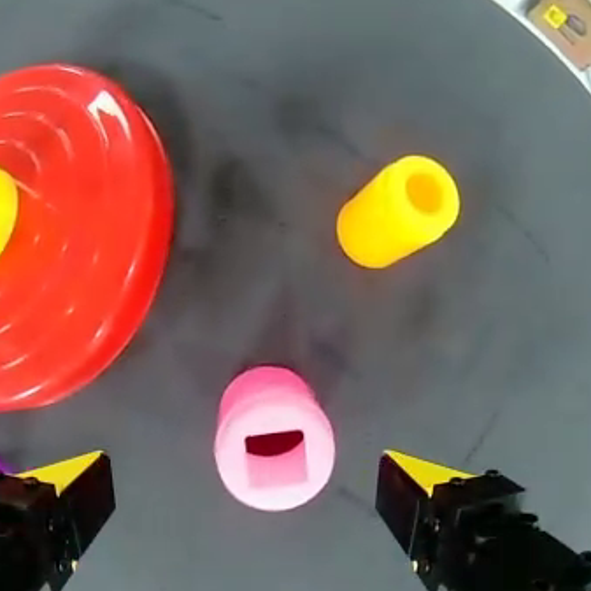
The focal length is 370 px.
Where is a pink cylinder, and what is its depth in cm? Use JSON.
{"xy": [272, 449], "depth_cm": 10.4}
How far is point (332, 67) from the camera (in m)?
0.153
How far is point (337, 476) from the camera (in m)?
0.155
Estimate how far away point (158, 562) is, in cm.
15.4
